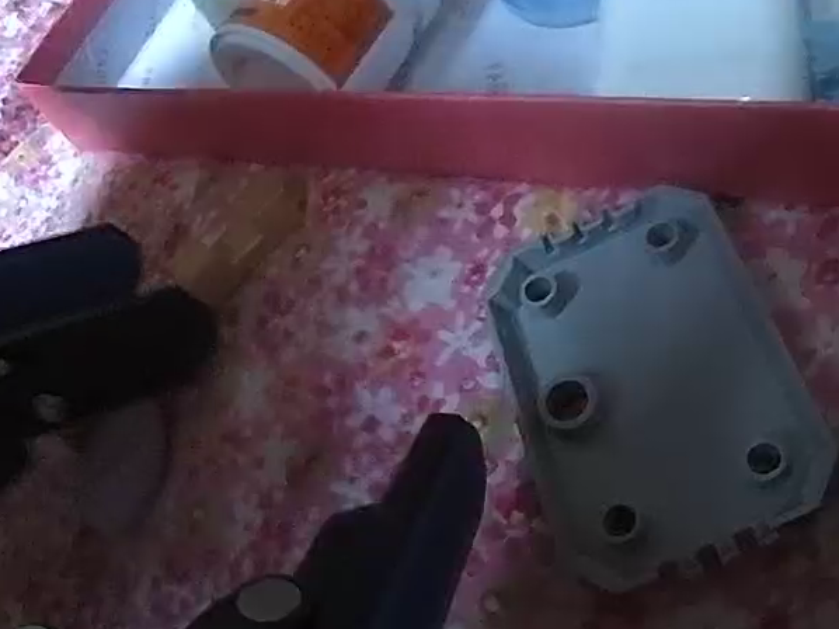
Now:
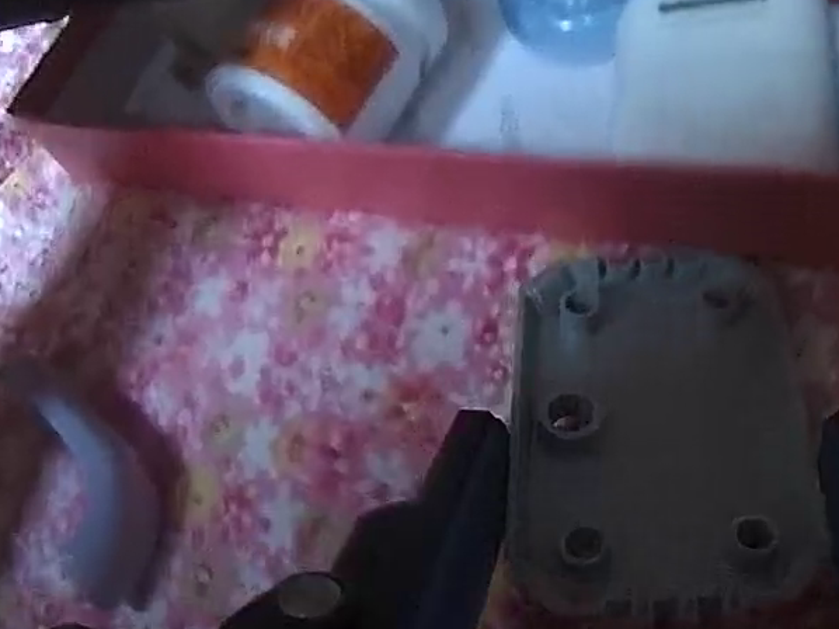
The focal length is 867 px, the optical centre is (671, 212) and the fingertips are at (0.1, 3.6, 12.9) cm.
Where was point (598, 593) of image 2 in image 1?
[580, 504]
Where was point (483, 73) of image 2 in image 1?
[473, 34]
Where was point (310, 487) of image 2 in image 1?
[304, 425]
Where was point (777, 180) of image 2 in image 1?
[747, 118]
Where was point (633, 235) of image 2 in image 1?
[613, 176]
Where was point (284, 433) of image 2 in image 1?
[279, 376]
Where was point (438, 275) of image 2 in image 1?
[428, 223]
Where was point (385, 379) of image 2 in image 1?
[377, 321]
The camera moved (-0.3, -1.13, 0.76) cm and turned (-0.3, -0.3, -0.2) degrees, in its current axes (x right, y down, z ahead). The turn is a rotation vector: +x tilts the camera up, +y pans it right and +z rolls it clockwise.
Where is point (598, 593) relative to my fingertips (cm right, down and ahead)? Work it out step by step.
Match in image 1: (580, 504)
Lens distortion: too large to triangulate
Estimated depth ≈ 11.4 cm
Right of the camera ≈ -1.0 cm
Down from the camera ≈ 5.4 cm
Offset = (right, down, depth) − fingertips = (-1.0, 5.4, 11.4) − (0.1, 3.6, 12.9) = (-1.1, 1.8, -1.5) cm
Between the fingers? maybe
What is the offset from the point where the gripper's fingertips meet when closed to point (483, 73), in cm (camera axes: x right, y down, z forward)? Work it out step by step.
Match in image 1: (473, 34)
Lens distortion: small
With the camera's turn undone = (473, 34) rotated by (0.3, 0.3, 0.2) degrees = (478, 29)
Parallax in y = 29 − 73 = -44 px
Pixels from centre = 29 − 212 = -183 px
Depth = (focal length × move down − pixels from centre × move ahead) ÷ parallax = (867 × (-1.13) − (-183) × 0.76) ÷ (-44) = (-979.71 − (-139.08)) ÷ (-44) = -840.63 ÷ (-44) = 19.1 cm
Right of the camera ≈ -4.3 cm
Down from the camera ≈ -3.1 cm
Offset = (right, down, depth) − fingertips = (-4.3, -3.1, 19.1) − (0.1, 3.6, 12.9) = (-4.4, -6.7, 6.2) cm
Between the fingers? no
